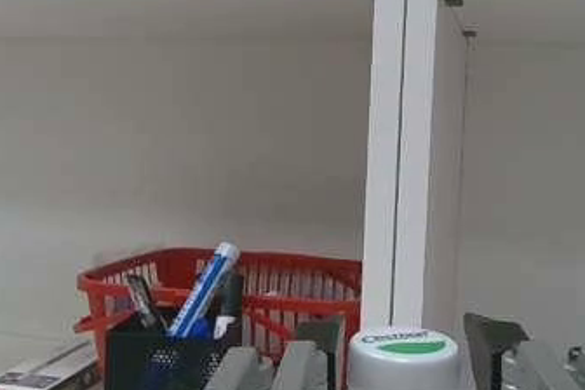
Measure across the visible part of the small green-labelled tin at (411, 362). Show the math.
True size ≈ 3.0 cm
Edges: (349, 362), (458, 362)
Size in the image = 458 - 349 = 109 px
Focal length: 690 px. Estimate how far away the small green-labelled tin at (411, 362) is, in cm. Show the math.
Distance = focal length * true size / size in the image = 690 * 3.0 / 109 = 19.0 cm
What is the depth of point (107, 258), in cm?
71.8
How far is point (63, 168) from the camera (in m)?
0.723
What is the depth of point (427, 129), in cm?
40.5
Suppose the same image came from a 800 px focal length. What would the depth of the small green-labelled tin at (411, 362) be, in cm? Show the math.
Distance = focal length * true size / size in the image = 800 * 3.0 / 109 = 22.0 cm
